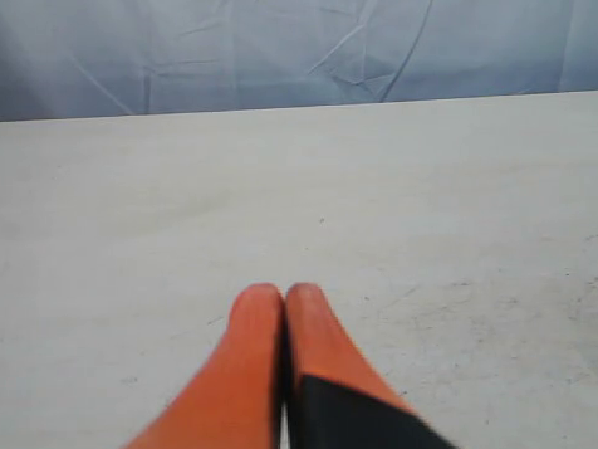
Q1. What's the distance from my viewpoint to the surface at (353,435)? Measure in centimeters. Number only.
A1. 7.2

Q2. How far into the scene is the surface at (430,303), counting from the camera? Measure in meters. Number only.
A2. 0.419

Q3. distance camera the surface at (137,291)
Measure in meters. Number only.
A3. 0.434

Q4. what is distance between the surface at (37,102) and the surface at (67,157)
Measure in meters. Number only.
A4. 0.166

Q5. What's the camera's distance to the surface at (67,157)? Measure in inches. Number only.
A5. 23.5

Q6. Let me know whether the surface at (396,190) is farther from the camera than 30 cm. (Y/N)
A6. Y.

